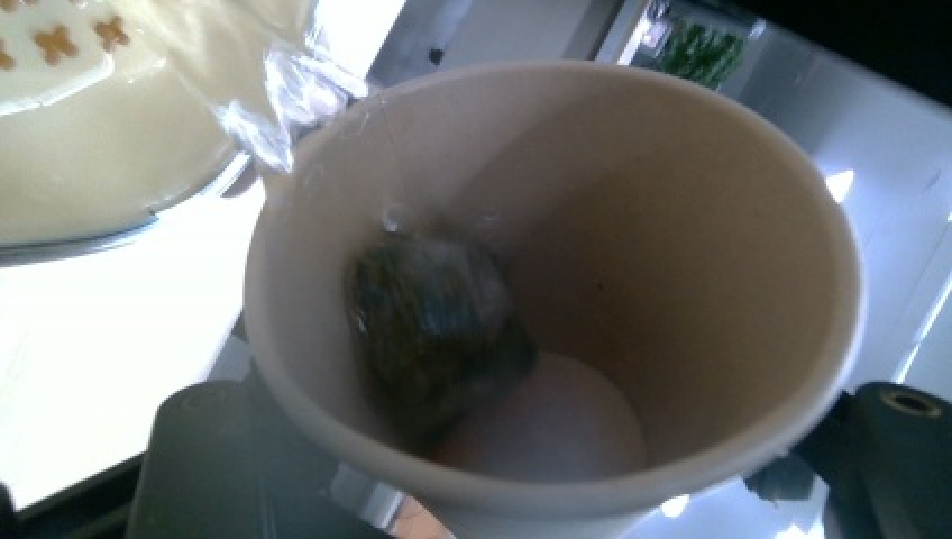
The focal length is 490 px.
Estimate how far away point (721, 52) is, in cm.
165.1
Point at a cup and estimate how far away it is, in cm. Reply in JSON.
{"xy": [656, 214], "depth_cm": 10.3}
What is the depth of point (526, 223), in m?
0.132
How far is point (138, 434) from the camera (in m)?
0.347
